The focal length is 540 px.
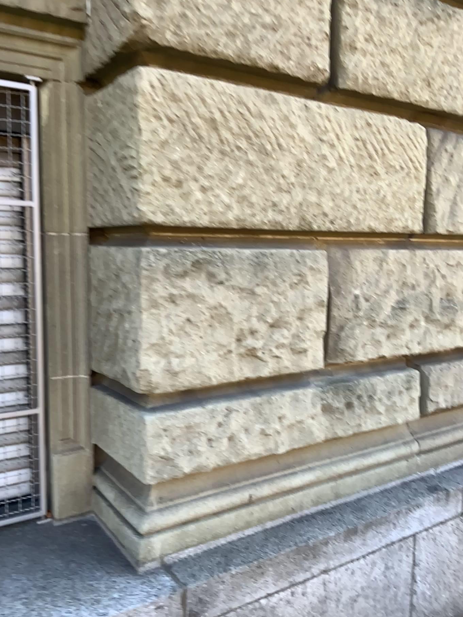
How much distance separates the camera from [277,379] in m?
1.95

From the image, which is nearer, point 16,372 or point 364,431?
point 16,372

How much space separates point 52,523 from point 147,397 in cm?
61

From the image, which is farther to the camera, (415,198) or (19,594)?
(415,198)

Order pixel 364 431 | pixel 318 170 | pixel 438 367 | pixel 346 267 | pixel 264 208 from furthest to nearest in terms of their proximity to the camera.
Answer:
pixel 438 367, pixel 364 431, pixel 346 267, pixel 318 170, pixel 264 208

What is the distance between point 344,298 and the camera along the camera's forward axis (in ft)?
6.89

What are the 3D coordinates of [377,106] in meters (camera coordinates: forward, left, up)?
(2.15, -0.58, 0.80)

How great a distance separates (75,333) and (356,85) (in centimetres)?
138

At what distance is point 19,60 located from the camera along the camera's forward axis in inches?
68.5

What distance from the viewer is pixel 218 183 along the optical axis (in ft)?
5.62

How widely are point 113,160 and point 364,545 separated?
1.68 meters

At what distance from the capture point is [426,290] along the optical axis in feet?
7.75

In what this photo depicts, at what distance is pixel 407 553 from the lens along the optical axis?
2.27 metres

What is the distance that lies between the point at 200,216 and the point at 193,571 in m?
1.09

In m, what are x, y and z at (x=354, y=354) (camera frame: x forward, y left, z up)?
(2.16, -0.49, -0.18)

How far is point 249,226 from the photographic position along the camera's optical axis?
1.87m

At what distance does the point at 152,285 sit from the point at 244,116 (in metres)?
0.63

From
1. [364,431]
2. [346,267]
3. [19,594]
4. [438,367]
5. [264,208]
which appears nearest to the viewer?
[19,594]

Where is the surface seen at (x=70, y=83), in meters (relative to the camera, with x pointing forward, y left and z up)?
(1.81, 0.54, 0.75)

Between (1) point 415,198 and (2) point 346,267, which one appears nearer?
(2) point 346,267

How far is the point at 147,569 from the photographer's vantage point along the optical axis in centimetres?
164

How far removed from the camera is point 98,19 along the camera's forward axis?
5.27 ft

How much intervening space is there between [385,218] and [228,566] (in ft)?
4.66
